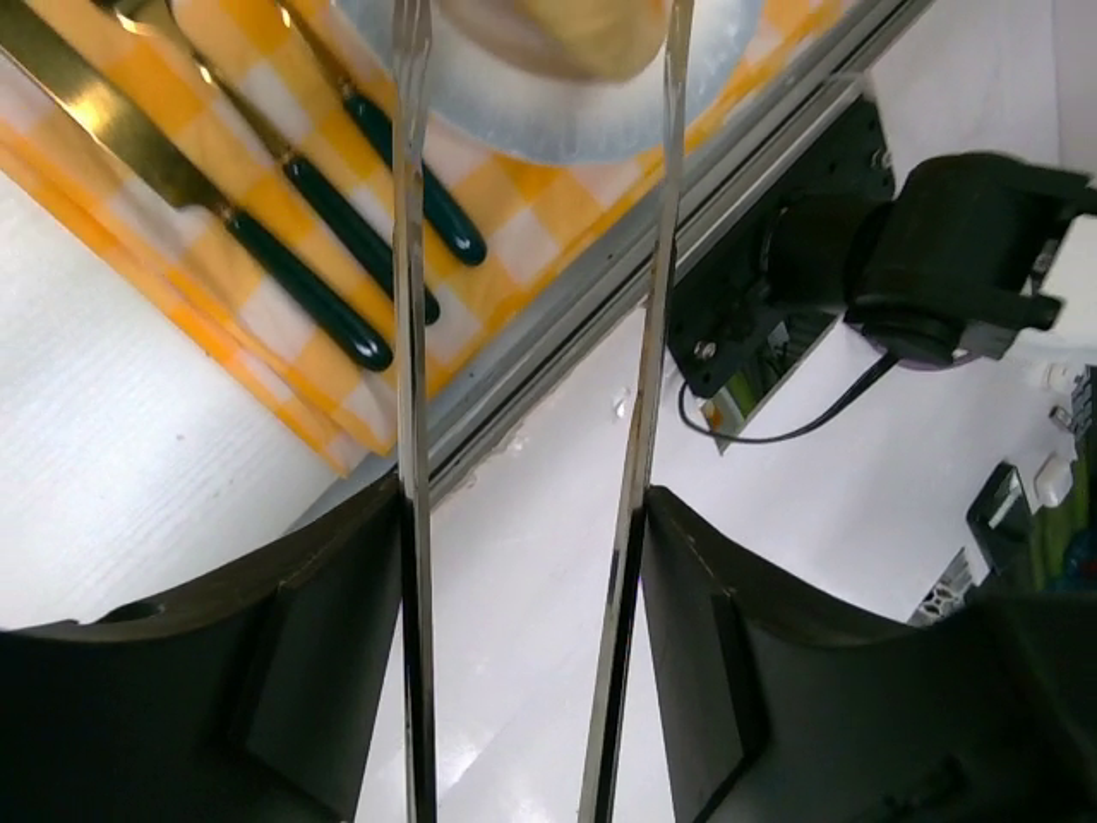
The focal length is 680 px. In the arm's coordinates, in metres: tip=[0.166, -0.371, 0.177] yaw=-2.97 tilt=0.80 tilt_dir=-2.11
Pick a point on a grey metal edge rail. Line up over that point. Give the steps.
Grey metal edge rail: at (737, 155)
Spot straight below the gripper: (326, 363)
Offset right in the image ≈ 0.250 m
Offset up in the image ≈ 0.088 m
Image right, in the arm's axes = (cos(yaw), sin(yaw)) = (cos(-2.97), sin(-2.97)) = (-0.985, -0.171)
Image up, in the arm's axes = (-sin(yaw), cos(yaw)) = (0.171, -0.985)
Move = offset right × image right + offset up × image up = 0.250 × (-0.985, -0.171) + 0.088 × (0.171, -0.985) = (-0.231, -0.129) m
New position = tip + move = (0.166, -0.371) + (-0.231, -0.129) = (-0.065, -0.500) m
Distance to move = √((-0.231)² + (-0.129)²) = 0.265 m
Already lined up (within 0.02 m)? 0.265 ≥ 0.02, so no
